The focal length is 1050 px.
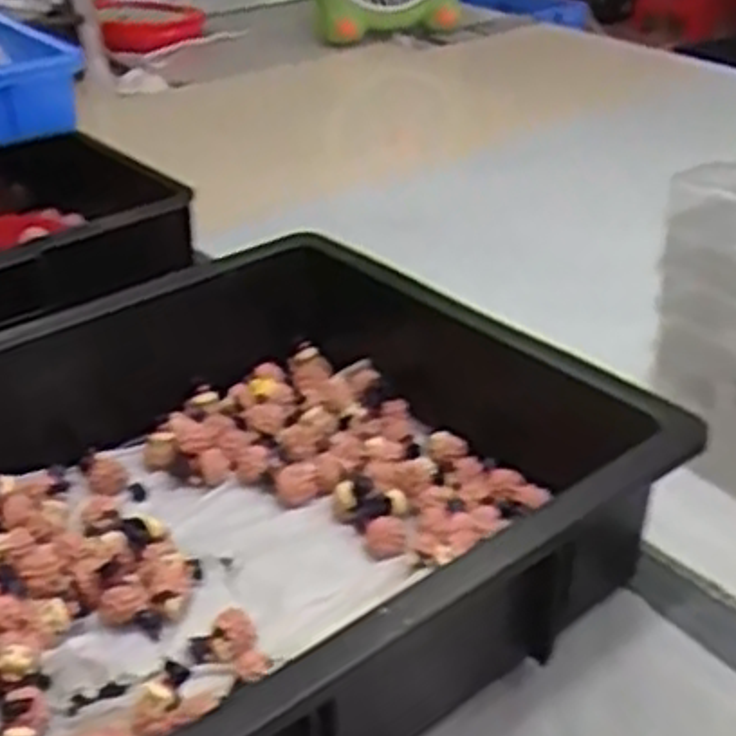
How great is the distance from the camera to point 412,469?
571 millimetres

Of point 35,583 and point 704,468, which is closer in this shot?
point 35,583

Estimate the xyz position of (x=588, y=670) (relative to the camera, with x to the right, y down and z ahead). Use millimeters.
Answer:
(101, 138, 482)

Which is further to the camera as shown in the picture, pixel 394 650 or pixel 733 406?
pixel 733 406

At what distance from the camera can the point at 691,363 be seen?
58.9cm

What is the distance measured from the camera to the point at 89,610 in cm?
51.5

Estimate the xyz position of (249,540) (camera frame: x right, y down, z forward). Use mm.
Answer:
(-63, 92, 569)

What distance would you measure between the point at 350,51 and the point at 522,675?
4.371ft

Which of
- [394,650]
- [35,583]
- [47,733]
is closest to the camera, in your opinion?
[394,650]

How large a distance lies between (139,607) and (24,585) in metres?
0.061

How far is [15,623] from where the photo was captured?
1.605 feet

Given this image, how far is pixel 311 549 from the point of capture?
0.551 meters

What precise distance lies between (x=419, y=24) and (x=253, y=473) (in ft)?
4.133

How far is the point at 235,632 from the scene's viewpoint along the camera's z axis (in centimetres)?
48.0

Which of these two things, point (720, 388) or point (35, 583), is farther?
point (720, 388)

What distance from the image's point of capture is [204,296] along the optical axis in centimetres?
65.1

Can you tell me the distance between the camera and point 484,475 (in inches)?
22.54

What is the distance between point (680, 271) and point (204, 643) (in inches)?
12.69

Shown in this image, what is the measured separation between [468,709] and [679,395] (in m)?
0.234

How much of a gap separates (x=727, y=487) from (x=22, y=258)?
439mm

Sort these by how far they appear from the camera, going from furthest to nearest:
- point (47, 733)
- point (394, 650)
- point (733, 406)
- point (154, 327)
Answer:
point (154, 327), point (733, 406), point (47, 733), point (394, 650)

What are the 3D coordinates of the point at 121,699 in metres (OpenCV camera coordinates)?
(-0.106, 0.142, 0.463)

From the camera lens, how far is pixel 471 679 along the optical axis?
457mm
